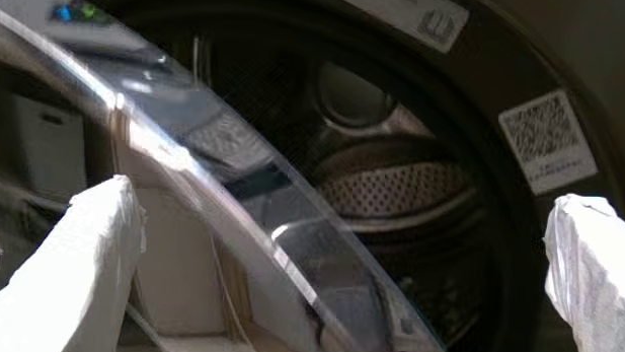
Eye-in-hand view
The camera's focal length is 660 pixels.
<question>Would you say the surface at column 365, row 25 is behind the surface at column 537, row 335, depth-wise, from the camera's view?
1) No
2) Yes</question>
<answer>1</answer>
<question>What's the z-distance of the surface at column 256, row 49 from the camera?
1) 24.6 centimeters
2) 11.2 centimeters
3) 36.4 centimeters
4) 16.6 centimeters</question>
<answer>3</answer>
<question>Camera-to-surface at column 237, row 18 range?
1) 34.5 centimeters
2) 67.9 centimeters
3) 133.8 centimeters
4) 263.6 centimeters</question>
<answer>1</answer>
